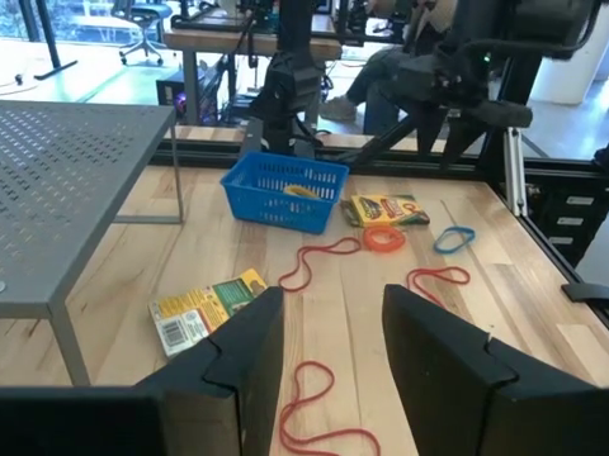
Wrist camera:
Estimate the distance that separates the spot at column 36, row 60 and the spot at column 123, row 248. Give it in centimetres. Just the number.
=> 430.9
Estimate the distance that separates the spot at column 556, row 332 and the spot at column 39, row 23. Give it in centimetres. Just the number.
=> 472.7
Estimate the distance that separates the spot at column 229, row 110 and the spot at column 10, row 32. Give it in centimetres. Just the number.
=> 274.5
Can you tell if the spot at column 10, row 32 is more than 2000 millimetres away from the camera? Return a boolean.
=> true
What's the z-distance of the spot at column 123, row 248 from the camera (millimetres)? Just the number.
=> 492
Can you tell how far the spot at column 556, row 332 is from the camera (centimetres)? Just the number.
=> 41.9
